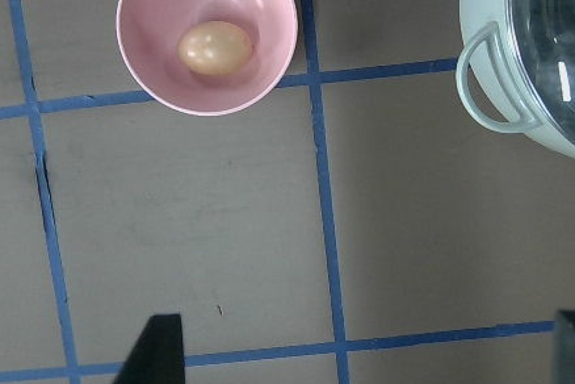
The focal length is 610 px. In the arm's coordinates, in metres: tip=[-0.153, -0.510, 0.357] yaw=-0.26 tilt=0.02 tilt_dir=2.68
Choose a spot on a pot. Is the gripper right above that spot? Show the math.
Pot: pixel (487, 15)
Going straight down, the gripper lands at: (339, 133)
Offset right in the picture ≈ 0.095 m
Offset up in the picture ≈ 0.094 m
Picture right, in the arm's axes = (cos(yaw), sin(yaw)) = (cos(-0.26), sin(-0.26)) = (0.966, -0.257)
Picture up, in the arm's axes = (-sin(yaw), cos(yaw)) = (0.257, 0.966)
Move = offset right × picture right + offset up × picture up = 0.095 × (0.966, -0.257) + 0.094 × (0.257, 0.966) = (0.116, 0.066) m
New position = tip + move = (-0.153, -0.510) + (0.116, 0.066) = (-0.037, -0.444) m
Distance to move = √(0.116² + 0.066²) = 0.133 m
Lined up (within 0.02 m)? 0.133 ≥ 0.02, so no
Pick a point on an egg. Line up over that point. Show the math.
Egg: pixel (215, 48)
Going straight down, the gripper lands at: (339, 133)
Offset right in the picture ≈ -0.097 m
Offset up in the picture ≈ 0.073 m
Picture right, in the arm's axes = (cos(yaw), sin(yaw)) = (cos(-0.26), sin(-0.26)) = (0.966, -0.257)
Picture up, in the arm's axes = (-sin(yaw), cos(yaw)) = (0.257, 0.966)
Move = offset right × picture right + offset up × picture up = -0.097 × (0.966, -0.257) + 0.073 × (0.257, 0.966) = (-0.075, 0.095) m
New position = tip + move = (-0.153, -0.510) + (-0.075, 0.095) = (-0.228, -0.415) m
Distance to move = √((-0.075)² + 0.095²) = 0.121 m
Lined up before moving (within 0.02 m)? 0.121 ≥ 0.02, so no
